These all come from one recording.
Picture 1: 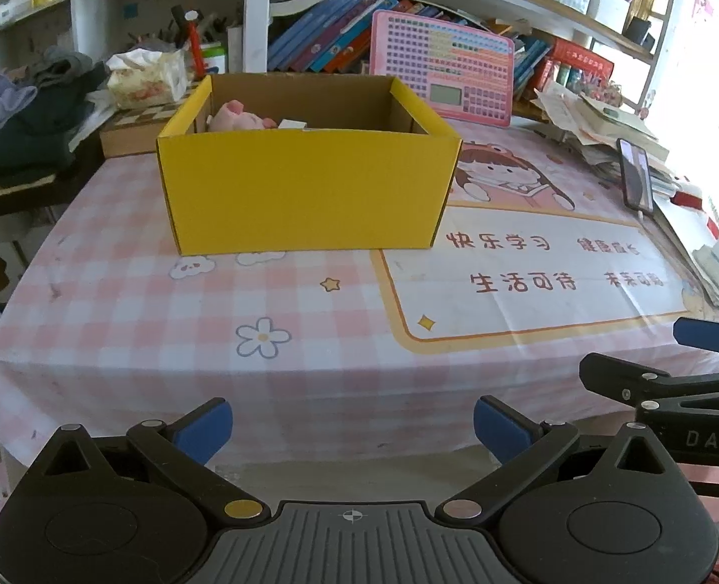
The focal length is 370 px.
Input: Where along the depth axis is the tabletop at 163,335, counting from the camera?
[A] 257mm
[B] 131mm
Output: A
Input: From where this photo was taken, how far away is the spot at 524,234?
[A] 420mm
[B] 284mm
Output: A
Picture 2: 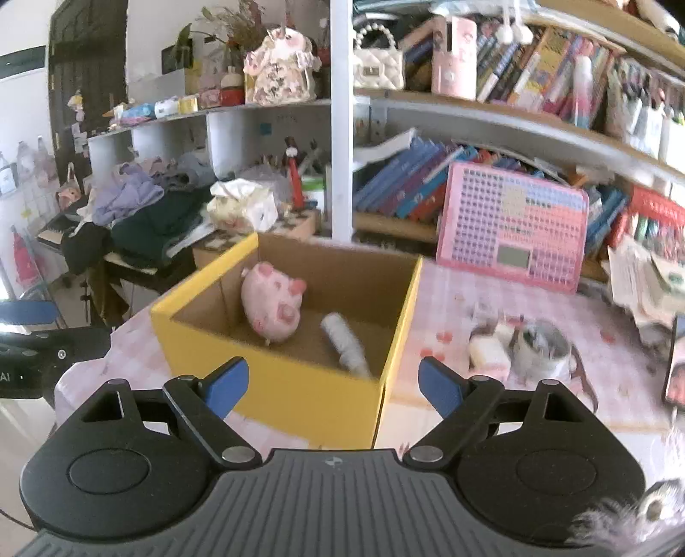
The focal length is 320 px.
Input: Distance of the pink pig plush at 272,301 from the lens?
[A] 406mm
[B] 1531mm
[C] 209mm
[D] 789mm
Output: A
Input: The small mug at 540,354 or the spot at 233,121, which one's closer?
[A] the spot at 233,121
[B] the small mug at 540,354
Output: B
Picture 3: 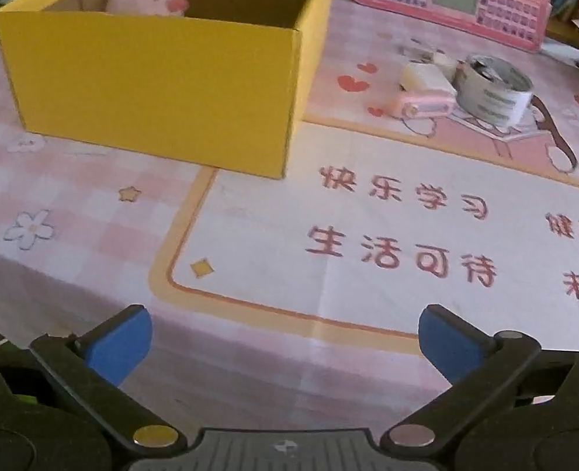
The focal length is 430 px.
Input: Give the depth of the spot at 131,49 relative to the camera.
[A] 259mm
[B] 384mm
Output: A
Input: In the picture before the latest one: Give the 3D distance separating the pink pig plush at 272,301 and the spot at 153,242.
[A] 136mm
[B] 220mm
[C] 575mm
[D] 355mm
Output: D
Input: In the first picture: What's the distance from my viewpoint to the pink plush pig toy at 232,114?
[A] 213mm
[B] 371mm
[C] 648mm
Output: B
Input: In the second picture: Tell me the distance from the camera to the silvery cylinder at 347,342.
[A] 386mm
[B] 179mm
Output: A
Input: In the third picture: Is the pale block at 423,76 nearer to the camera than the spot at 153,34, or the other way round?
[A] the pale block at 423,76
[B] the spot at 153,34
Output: B
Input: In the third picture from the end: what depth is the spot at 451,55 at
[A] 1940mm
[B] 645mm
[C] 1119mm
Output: B
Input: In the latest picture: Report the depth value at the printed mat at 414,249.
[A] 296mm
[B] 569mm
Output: A
